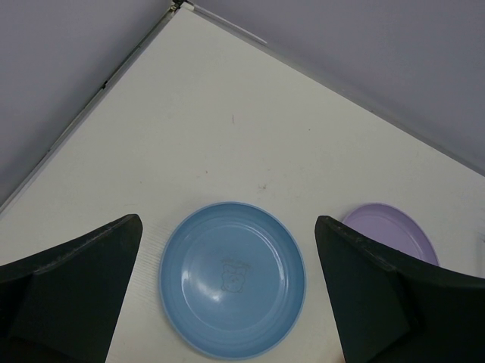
Q1. What's the approach-axis offset to the blue plate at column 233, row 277 from the fingertips, in millimetres?
A1. 76 millimetres from the fingertips.

